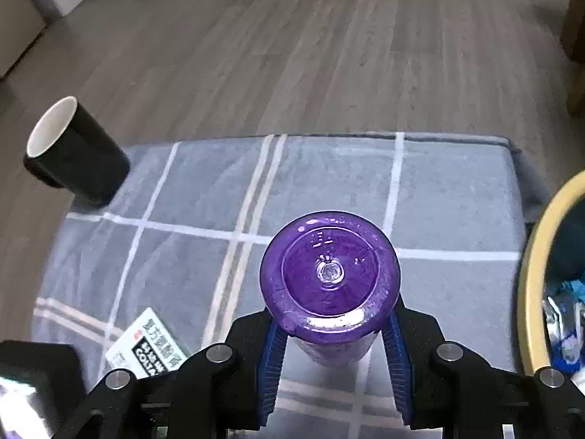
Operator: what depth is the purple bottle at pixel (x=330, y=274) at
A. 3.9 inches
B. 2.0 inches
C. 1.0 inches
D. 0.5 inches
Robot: A
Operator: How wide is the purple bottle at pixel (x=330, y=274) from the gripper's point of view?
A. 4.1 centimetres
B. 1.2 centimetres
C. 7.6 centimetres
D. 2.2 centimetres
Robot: A
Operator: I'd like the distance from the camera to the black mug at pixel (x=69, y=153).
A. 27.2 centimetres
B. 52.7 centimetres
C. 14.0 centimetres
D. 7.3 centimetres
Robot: A
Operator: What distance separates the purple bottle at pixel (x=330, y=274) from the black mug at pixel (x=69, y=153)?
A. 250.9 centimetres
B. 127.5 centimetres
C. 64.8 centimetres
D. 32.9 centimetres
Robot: D
